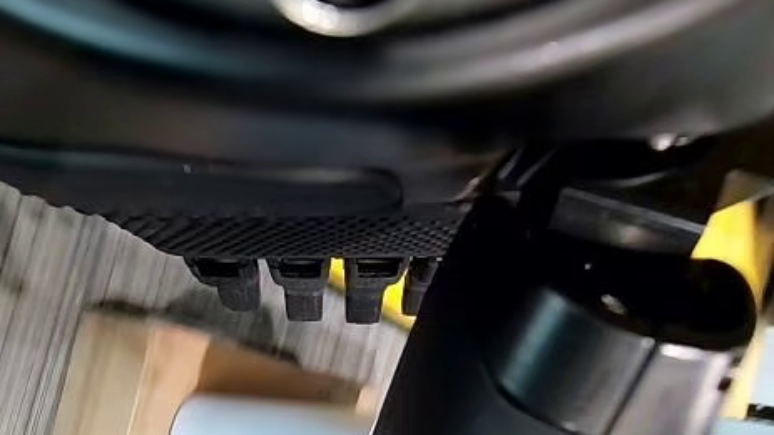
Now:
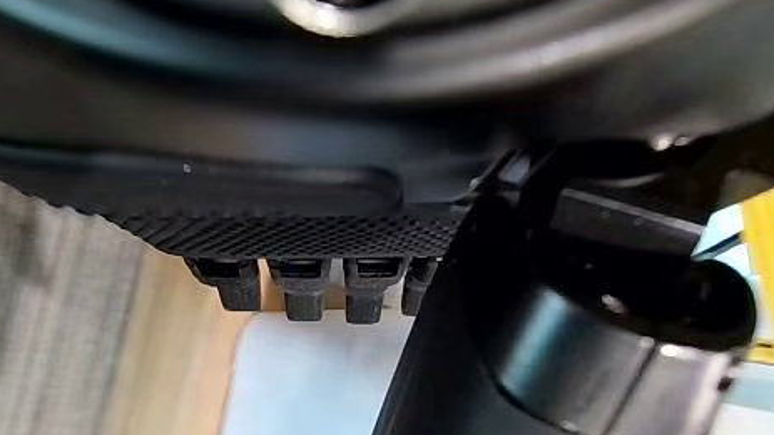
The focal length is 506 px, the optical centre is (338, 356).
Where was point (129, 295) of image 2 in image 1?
[63, 364]
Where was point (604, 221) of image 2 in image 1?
on the gripper
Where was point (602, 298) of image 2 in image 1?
on the gripper
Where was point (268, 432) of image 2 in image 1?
out of view
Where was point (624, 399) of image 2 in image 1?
on the gripper
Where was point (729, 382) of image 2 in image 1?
on the gripper
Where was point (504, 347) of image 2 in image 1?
on the gripper
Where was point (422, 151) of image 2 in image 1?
on the gripper
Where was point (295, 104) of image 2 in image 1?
on the gripper
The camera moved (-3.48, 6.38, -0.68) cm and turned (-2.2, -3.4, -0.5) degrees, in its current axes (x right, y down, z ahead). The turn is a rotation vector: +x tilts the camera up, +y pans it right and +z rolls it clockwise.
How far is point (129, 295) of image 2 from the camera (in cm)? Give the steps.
In image 1: (63, 364)
Lens distortion: small
With the camera's turn undone = (63, 364) rotated by (2.2, 3.4, 0.5) degrees = (101, 342)
Parallax in y = 342 − 295 = 47 px
Pixels from centre = 342 − 356 = -14 px
Depth = (focal length × move down − pixels from centre × move ahead) ÷ parallax = (506 × 6.38 − (-14) × (-0.68)) ÷ 47 = (3228.28 − 9.52) ÷ 47 = 3218.76 ÷ 47 = 68.5 cm
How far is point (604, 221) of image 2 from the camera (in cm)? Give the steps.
In image 1: it moves with the camera, so can't triangulate
Estimated depth ≈ 6.7 cm
